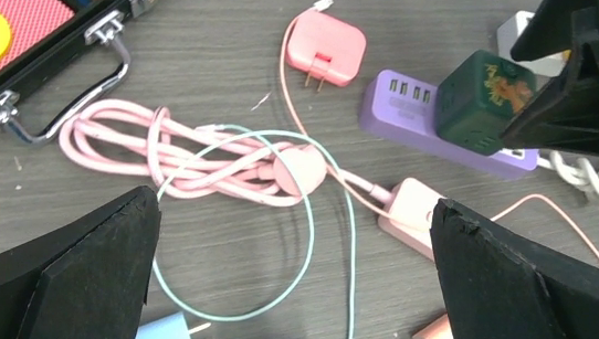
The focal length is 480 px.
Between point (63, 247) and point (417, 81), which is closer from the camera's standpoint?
point (63, 247)

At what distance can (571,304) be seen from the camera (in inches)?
2.88

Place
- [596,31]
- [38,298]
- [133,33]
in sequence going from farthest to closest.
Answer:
[133,33] → [596,31] → [38,298]

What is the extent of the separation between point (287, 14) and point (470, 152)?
8.05 inches

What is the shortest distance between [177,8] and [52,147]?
0.508ft

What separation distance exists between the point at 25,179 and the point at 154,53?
0.14m

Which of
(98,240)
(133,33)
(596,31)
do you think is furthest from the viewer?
(133,33)

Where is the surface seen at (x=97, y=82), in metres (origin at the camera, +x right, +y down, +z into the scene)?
(-0.157, -0.068, 0.371)

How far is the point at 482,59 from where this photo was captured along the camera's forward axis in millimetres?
352

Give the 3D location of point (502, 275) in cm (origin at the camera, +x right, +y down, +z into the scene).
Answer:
(4.1, 2.2, 9.7)

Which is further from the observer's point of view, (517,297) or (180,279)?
(180,279)

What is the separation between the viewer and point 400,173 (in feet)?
1.35

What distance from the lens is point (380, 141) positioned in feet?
1.37

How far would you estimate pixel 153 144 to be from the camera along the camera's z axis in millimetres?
326

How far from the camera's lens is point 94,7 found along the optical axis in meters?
0.34

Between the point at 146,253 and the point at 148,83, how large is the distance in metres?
0.27

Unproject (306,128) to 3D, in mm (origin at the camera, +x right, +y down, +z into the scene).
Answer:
(6, -35, 404)

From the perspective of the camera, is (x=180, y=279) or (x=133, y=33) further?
(x=133, y=33)

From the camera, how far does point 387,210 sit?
15.02 inches

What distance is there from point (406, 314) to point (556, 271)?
310 millimetres

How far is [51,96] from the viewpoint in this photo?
35.9 cm

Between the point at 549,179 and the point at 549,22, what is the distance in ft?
0.57

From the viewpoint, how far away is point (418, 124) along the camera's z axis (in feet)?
1.30
